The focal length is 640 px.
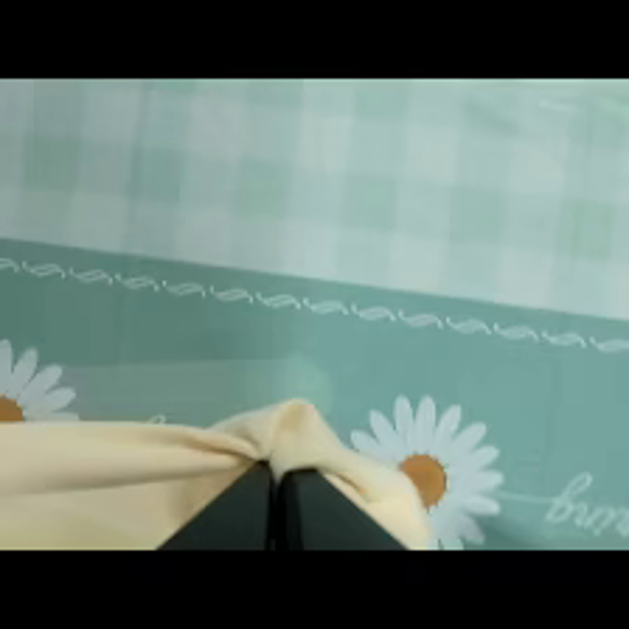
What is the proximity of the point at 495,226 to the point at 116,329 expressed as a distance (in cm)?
30.3

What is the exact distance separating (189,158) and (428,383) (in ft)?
0.827

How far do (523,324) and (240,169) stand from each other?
248 mm

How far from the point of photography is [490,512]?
1.626 feet

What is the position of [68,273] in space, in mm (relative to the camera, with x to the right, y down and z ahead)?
(-158, -59, 497)

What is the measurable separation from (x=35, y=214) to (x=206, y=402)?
196 millimetres

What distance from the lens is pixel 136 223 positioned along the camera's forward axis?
497mm

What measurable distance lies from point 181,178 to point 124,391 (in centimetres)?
17.1

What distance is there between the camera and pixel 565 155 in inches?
19.46

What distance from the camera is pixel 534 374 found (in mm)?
493

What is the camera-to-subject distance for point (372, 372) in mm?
494

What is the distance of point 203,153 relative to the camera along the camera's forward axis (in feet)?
1.627

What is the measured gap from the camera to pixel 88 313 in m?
0.498

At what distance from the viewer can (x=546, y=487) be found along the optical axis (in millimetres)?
495

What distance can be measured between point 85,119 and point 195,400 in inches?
9.15

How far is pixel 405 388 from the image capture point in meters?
0.494

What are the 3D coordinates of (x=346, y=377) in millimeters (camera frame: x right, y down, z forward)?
(57, 22, 494)

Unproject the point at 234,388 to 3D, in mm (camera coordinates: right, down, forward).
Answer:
(-30, 30, 496)
